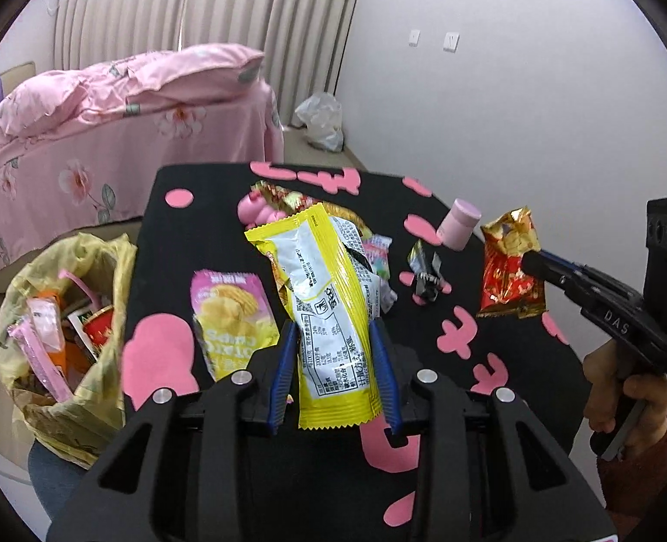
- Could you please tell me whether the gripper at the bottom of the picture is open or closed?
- Closed around a packet
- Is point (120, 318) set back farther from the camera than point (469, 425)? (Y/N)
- Y.
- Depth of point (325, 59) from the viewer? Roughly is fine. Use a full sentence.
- The picture puts point (325, 59) at a depth of 68 in.
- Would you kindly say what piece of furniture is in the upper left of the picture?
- A bed
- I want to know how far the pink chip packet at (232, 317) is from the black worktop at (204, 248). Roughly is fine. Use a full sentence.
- As the crow flies, the pink chip packet at (232, 317) to the black worktop at (204, 248) is 4 in.
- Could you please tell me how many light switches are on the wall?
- Two
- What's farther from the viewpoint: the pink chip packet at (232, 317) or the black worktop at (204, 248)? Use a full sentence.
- In terms of distance to the camera, between the pink chip packet at (232, 317) and the black worktop at (204, 248) the larger belongs to the black worktop.
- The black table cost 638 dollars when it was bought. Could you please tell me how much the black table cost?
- 638 dollars
